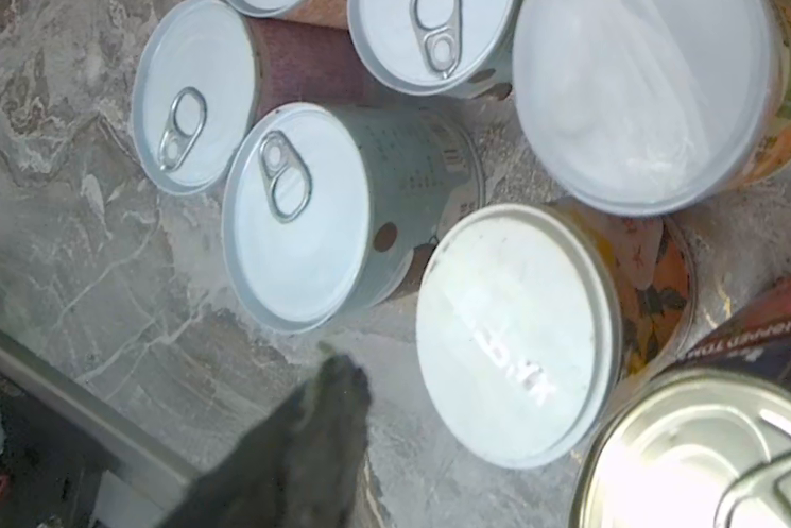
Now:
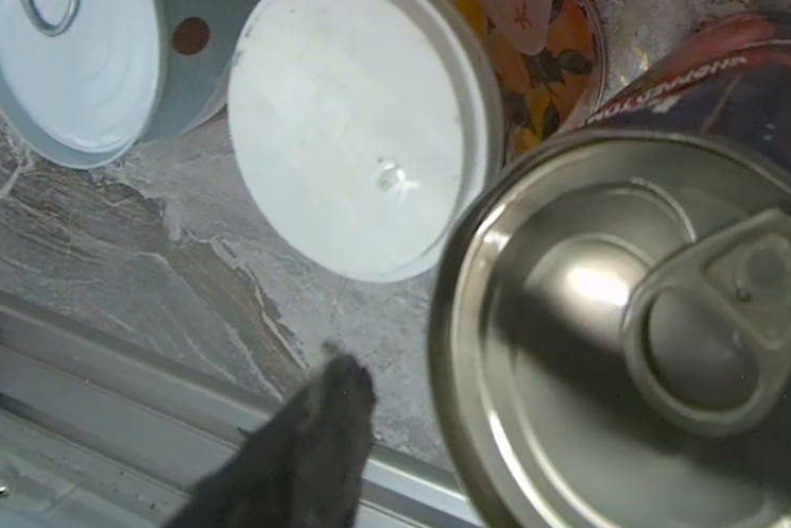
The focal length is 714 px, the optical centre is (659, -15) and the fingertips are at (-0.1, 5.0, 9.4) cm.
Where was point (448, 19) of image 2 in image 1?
[593, 260]
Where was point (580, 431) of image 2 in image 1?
out of view
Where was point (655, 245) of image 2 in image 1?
[740, 461]
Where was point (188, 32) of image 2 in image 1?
[384, 234]
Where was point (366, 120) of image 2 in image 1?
[523, 331]
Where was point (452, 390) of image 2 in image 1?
out of view
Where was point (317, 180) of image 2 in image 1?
[476, 373]
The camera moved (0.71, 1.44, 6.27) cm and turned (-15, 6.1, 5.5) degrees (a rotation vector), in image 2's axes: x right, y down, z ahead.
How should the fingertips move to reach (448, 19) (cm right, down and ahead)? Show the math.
In image 1: (593, 260)
Lens distortion: small
Corrected for the turn = (593, 260) rotated by (15, -6.1, -5.5) degrees = (538, 71)
Parallax in x = 538 - 448 = 90 px
Pixels from centre = 538 - 659 = -121 px
Depth = (focal length * move right - pixels from centre * move ahead) / parallax = (714 * 0.71 - (-121) * 6.27) / 90 = (506.94 - (-758.67)) / 90 = 1265.61 / 90 = 14.1 cm
Right of the camera = (x - centre x) * depth / focal length = (448 - 659) * 14.1 / 714 = -4.2 cm
Down from the camera = (y - centre y) * depth / focal length = (19 - (-15)) * 14.1 / 714 = 0.7 cm
Offset = (right, down, depth) - fingertips = (-4.2, 0.7, 14.1) - (-0.1, 5.0, 9.4) = (-4.1, -4.3, 4.7) cm
Would closing now pinch that exact spot? no
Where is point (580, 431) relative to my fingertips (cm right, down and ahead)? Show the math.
In image 1: out of view, so can't triangulate
Depth ~ 10.3 cm
Right of the camera ~ -1.1 cm
Down from the camera ~ 6.1 cm
Offset = (right, down, depth) - fingertips = (-1.1, 6.1, 10.3) - (-0.1, 5.0, 9.4) = (-1.0, 1.1, 0.9) cm
Would closing now pinch that exact spot? maybe
